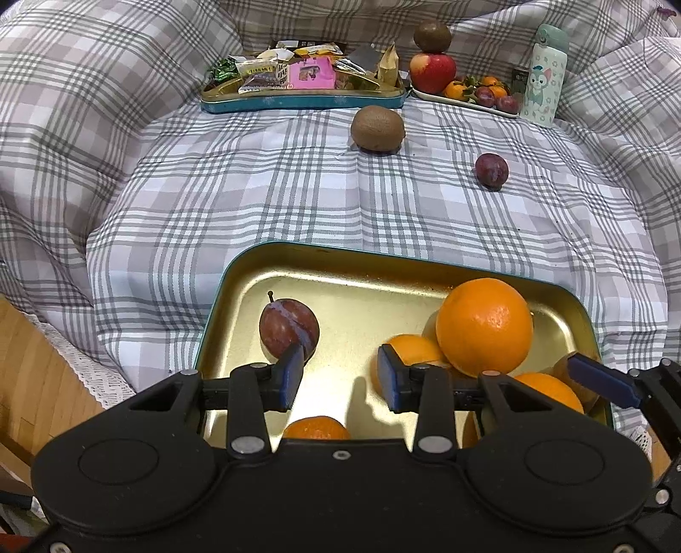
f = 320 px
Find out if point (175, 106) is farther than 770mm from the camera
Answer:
No.
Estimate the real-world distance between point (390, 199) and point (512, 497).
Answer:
276mm.
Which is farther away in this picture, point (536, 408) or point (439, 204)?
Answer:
Point (439, 204).
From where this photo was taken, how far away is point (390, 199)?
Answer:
292mm.
